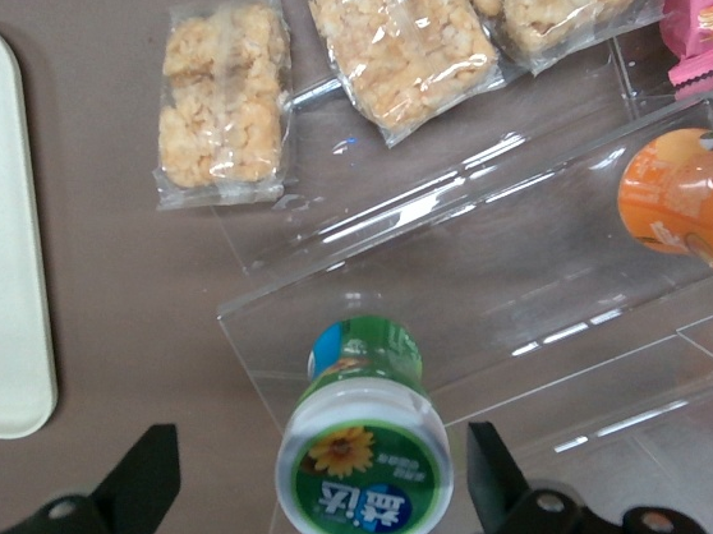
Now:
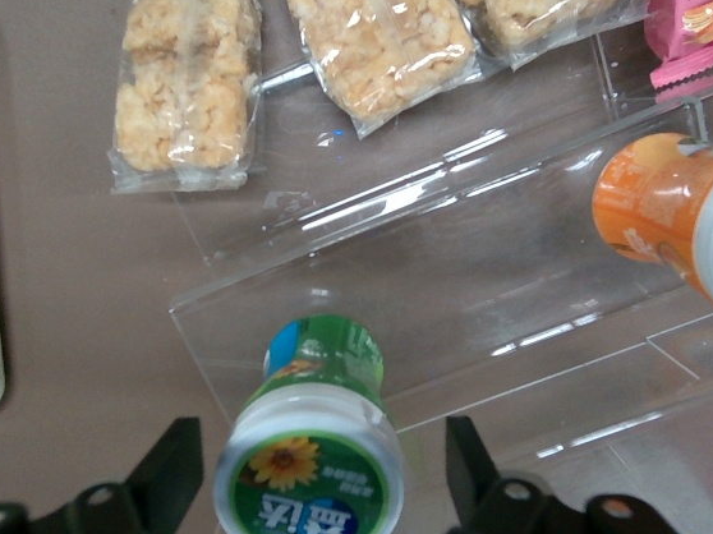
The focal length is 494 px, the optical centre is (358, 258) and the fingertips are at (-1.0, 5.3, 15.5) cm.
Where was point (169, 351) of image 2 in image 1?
[214, 358]
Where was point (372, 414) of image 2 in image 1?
[420, 404]
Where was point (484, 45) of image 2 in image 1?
[504, 53]
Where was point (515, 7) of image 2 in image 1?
[534, 15]
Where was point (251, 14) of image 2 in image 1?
[280, 35]
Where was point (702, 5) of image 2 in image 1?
out of view
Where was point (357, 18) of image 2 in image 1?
[381, 34]
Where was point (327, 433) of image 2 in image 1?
[380, 422]
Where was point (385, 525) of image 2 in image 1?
[436, 509]
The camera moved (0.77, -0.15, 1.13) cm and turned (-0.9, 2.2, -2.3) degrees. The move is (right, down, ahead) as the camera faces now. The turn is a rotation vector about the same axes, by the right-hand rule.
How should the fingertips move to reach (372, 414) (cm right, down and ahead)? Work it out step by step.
In image 1: (420, 404)
Lens distortion: small
With the camera's turn undone = (420, 404) rotated by (0.9, -2.2, 2.3) degrees = (395, 397)
Shift in x = 395 - 372 = 23 px
Pixels from centre = 395 - 358 = 37 px
Depth = (focal length * move right - pixels from centre * move ahead) / shift = (494 * 0.77 - 37 * 1.13) / 23 = (380.38 - 41.81) / 23 = 338.57 / 23 = 14.7 cm
Right of the camera = (x - centre x) * depth / focal length = (372 - 358) * 14.7 / 494 = 0.4 cm
Down from the camera = (y - centre y) * depth / focal length = (414 - 258) * 14.7 / 494 = 4.6 cm
Offset = (right, down, depth) - fingertips = (0.4, 4.6, 14.7) - (-1.0, 5.3, 15.5) = (1.4, -0.7, -0.8) cm
If I closed now, would that point be between the fingertips? yes
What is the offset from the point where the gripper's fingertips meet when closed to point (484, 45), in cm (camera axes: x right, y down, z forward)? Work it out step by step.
In image 1: (504, 53)
Lens distortion: small
With the camera's turn undone = (504, 53) rotated by (0.9, -2.2, 2.3) degrees = (493, 52)
Shift in x = 493 - 484 = 9 px, too small to triangulate
Depth ~ 24.6 cm
Right of the camera ~ 6.4 cm
Down from the camera ~ -10.7 cm
Offset = (right, down, depth) - fingertips = (6.4, -10.7, 24.6) - (-1.0, 5.3, 15.5) = (7.4, -16.0, 9.1) cm
If I closed now, would that point be between the fingertips? no
